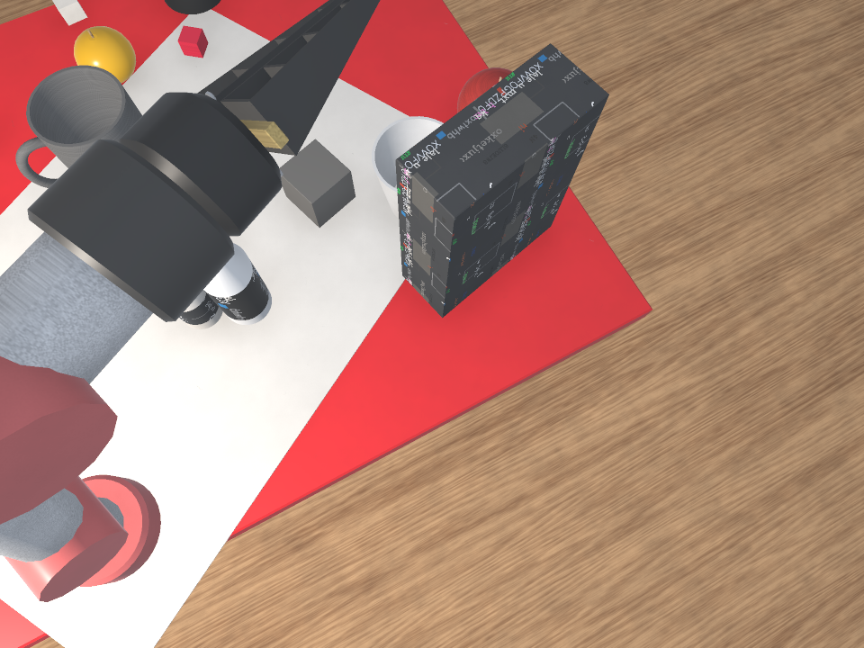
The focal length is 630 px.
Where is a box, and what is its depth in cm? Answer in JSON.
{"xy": [492, 176], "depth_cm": 44.8}
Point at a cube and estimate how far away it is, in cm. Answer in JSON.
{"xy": [317, 183], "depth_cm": 63.1}
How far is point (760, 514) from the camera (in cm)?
137.0
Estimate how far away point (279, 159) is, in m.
0.699
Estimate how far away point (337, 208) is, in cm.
67.2
